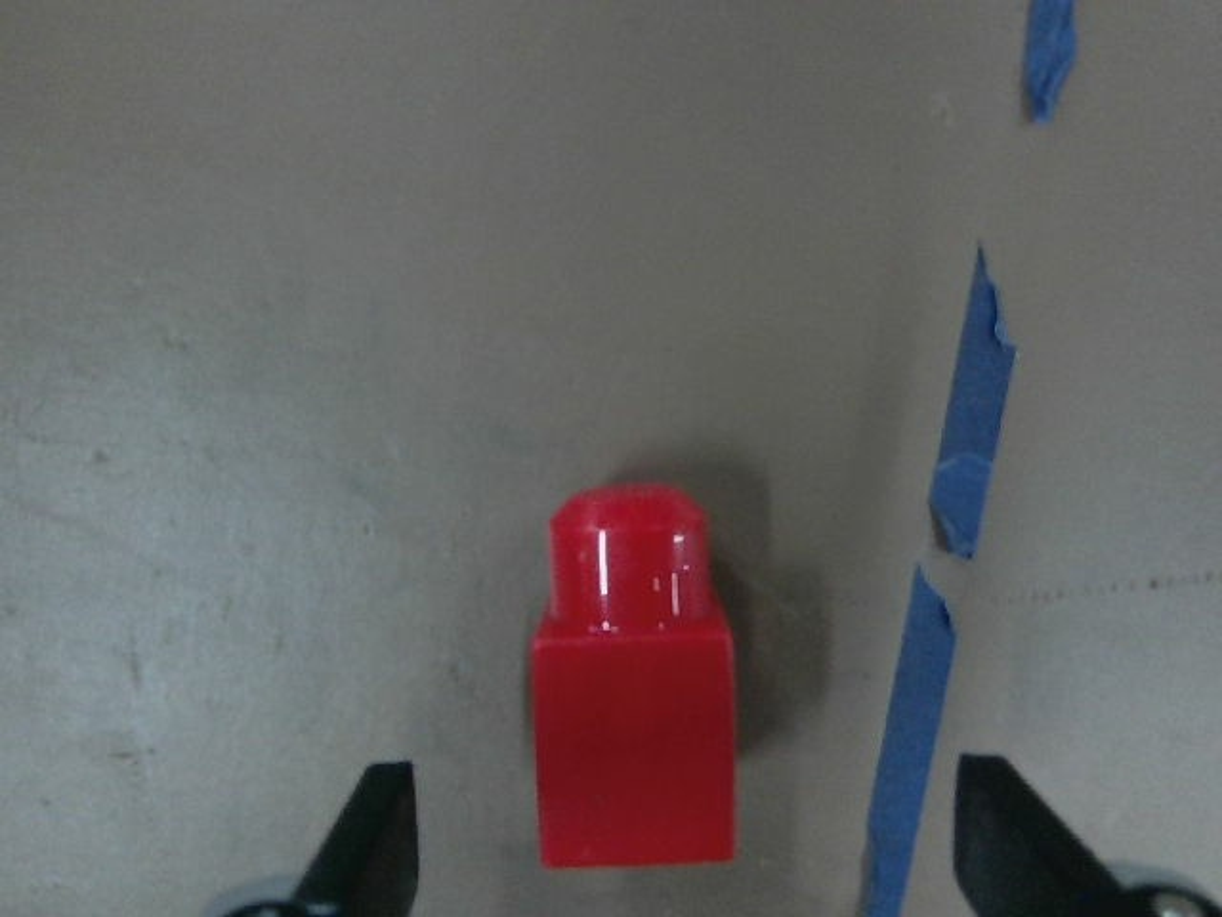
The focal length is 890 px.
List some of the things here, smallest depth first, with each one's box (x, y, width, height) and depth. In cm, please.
red block: [533, 485, 202, 382]; 13.5 cm
blue tape strip: [1023, 0, 54, 122]; 15.2 cm
blue tape strip: [930, 250, 86, 308]; 15.9 cm
blue tape strip: [865, 567, 90, 350]; 16.8 cm

